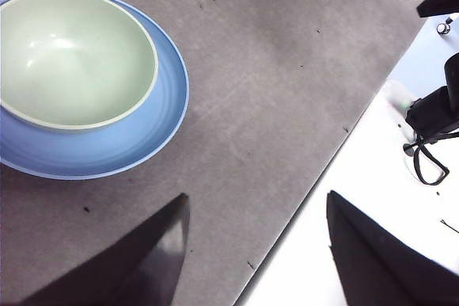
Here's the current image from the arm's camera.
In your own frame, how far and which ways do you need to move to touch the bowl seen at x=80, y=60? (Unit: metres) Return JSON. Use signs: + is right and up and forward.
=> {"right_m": -0.166, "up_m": 0.002, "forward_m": 0.225}
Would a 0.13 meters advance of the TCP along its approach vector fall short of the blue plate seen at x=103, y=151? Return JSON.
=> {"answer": true}
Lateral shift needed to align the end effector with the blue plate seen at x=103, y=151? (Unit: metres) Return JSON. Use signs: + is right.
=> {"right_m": -0.131}
